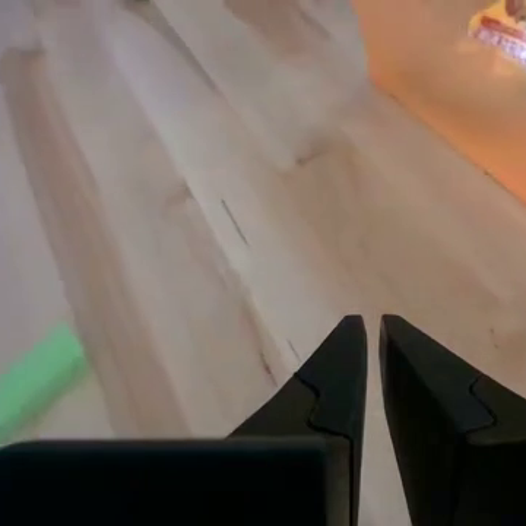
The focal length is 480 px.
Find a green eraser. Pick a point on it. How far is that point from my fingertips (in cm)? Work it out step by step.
Where the fingertips would meet: pixel (382, 343), depth ≈ 10.9 cm
Green eraser: pixel (18, 395), depth ≈ 18.9 cm
Ahead = object depth − fingertip depth = 18.9 − 10.9 = 8.0 cm
Right of the fingertips ≈ -13.7 cm
Down from the fingertips ≈ 3.5 cm
Distance = √(ahead² + right² + down²) = √(8.0² + (-13.7)² + 3.5²) = 16.2 cm
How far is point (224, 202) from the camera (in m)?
0.25
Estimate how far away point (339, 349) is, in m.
0.09
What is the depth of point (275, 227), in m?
0.24
